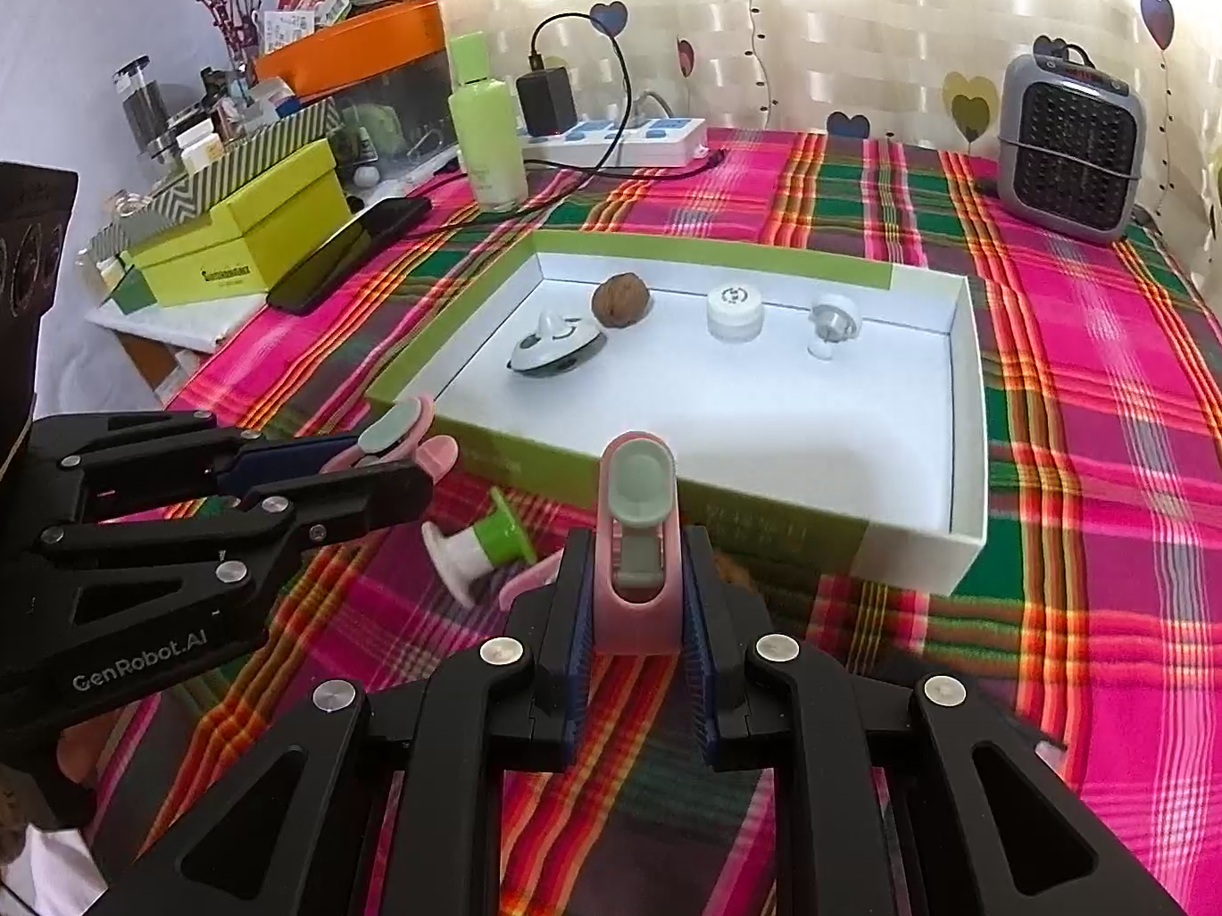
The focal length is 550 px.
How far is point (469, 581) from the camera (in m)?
0.171
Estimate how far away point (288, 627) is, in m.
0.179
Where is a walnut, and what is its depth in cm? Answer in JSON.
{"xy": [622, 300], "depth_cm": 26.6}
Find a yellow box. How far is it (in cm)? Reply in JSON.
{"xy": [275, 220], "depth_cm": 40.9}
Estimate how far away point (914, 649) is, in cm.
14.4
